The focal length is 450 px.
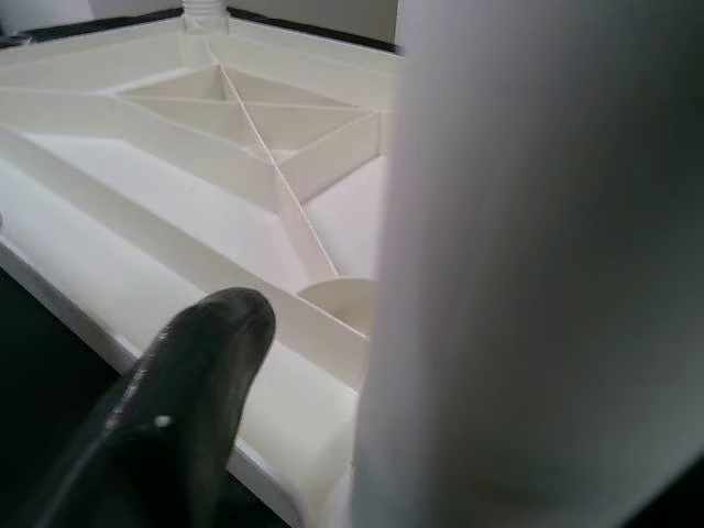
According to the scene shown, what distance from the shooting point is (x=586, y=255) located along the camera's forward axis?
0.308 ft

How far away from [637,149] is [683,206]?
0.013m

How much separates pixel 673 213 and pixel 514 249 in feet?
0.088

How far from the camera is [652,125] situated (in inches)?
2.54

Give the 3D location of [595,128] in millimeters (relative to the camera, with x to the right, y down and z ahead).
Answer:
(40, -22, 74)

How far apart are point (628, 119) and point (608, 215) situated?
0.091 feet

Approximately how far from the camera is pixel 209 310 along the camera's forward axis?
3.11 inches

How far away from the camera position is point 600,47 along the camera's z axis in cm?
7.1

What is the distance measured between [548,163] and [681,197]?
0.074 ft

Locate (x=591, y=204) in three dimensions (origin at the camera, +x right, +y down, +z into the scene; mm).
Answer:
(48, -11, 89)

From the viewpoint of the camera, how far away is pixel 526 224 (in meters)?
0.075

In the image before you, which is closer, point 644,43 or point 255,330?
point 644,43

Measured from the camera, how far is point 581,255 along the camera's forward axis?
9.4cm

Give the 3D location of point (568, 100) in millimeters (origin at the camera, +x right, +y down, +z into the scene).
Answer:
(36, -27, 75)

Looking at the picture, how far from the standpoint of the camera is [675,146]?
0.220 feet

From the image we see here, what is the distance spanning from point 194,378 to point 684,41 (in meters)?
0.087

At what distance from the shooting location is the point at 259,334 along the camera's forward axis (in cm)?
8.4

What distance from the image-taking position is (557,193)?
0.293 feet

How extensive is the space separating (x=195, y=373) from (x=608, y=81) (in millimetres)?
75
